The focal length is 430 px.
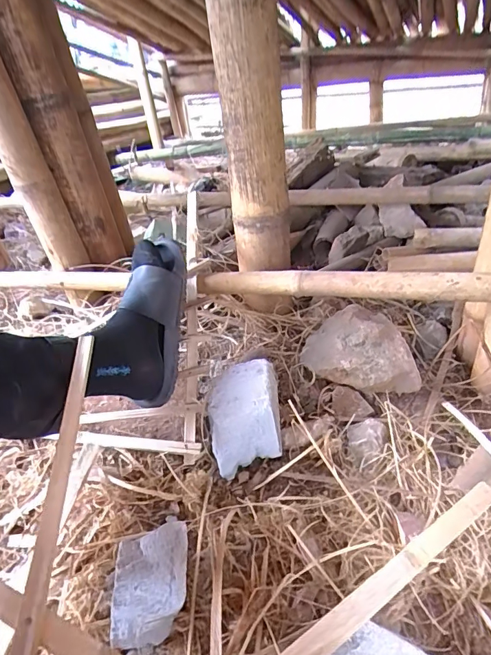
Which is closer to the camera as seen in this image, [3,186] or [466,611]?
[466,611]

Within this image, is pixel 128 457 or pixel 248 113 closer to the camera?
pixel 128 457

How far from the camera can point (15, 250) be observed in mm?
1468

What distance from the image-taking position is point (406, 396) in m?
0.719

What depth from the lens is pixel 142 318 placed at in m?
0.634

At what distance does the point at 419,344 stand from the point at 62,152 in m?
0.834

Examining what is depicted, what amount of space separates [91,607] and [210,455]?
0.773 ft

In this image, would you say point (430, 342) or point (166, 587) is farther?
point (430, 342)

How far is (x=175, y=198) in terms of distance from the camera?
131.0 cm

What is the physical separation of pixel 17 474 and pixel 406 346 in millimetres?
634

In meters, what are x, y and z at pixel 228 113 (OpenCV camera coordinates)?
(-0.028, -0.354, 0.706)

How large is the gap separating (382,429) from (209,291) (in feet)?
1.200

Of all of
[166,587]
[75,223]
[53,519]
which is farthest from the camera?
[75,223]

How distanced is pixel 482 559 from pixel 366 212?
3.331 ft

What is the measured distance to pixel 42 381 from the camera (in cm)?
51.9

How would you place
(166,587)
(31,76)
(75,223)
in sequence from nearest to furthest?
1. (166,587)
2. (31,76)
3. (75,223)

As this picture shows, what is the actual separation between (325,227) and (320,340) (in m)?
0.656

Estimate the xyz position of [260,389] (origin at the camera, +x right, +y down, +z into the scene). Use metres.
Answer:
(0.022, 0.093, 0.634)

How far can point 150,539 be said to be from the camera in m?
0.467

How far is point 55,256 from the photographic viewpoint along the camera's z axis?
0.949 metres

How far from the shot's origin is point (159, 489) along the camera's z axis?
589 millimetres

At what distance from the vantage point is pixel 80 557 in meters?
0.503

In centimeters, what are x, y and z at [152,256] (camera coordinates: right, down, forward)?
(-14.6, -11.1, 66.9)
